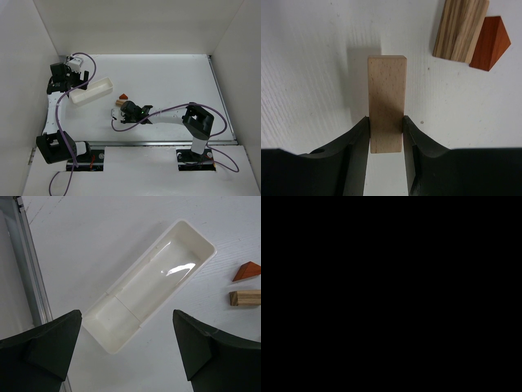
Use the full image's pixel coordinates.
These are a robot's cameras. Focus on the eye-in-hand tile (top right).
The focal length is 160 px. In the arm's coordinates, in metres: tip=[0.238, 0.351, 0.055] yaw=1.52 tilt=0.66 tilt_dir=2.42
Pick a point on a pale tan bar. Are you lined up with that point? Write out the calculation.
Pale tan bar: at (386, 98)
Spot straight below the gripper: (386, 120)
Error right in the picture: about -0.003 m
Error up in the picture: about 0.025 m
Picture right, in the arm's axes = (cos(yaw), sin(yaw)) = (cos(1.52), sin(1.52)) = (0.051, 0.999)
Picture up, in the arm's axes = (-sin(yaw), cos(yaw)) = (-0.999, 0.051)
Move = error right * picture right + error up * picture up = -0.003 * (0.051, 0.999) + 0.025 * (-0.999, 0.051) = (-0.025, -0.002) m
Goal = tip + move = (0.238, 0.351) + (-0.025, -0.002) = (0.213, 0.349) m
Length of the move = sqrt((-0.025)^2 + (-0.002)^2) = 0.025 m
Lined up (within 0.02 m)? 0.025 >= 0.02, so no
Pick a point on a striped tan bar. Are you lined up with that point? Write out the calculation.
Striped tan bar: at (459, 28)
Spot straight below the gripper: (386, 120)
Error right in the picture: about 0.075 m
Error up in the picture: about 0.078 m
Picture right, in the arm's axes = (cos(yaw), sin(yaw)) = (cos(1.52), sin(1.52)) = (0.051, 0.999)
Picture up, in the arm's axes = (-sin(yaw), cos(yaw)) = (-0.999, 0.051)
Move = error right * picture right + error up * picture up = 0.075 * (0.051, 0.999) + 0.078 * (-0.999, 0.051) = (-0.074, 0.079) m
Goal = tip + move = (0.238, 0.351) + (-0.074, 0.079) = (0.164, 0.430) m
Length of the move = sqrt((-0.074)^2 + 0.079^2) = 0.108 m
Lined up (within 0.02 m)? 0.108 >= 0.02, so no
